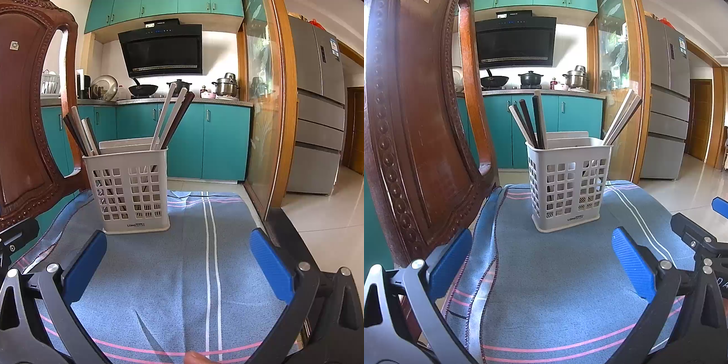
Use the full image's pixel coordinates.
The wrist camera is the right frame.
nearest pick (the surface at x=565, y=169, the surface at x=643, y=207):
the surface at x=565, y=169
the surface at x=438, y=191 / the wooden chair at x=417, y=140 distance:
59 mm
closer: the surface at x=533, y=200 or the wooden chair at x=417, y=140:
the wooden chair at x=417, y=140
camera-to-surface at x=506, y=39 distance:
1281 mm
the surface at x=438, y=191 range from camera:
156 mm
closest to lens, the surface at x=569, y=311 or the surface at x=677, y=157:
the surface at x=569, y=311
